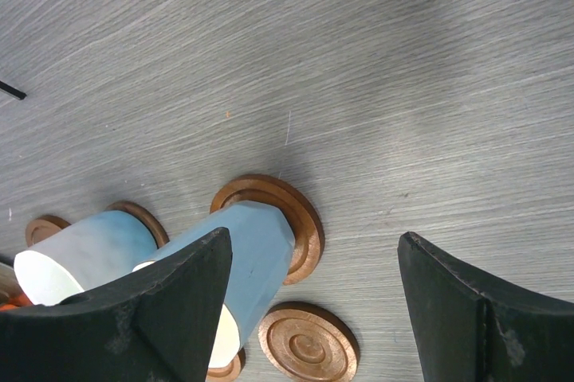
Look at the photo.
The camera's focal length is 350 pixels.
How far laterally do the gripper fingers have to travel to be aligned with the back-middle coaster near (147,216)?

17.8 cm to the left.

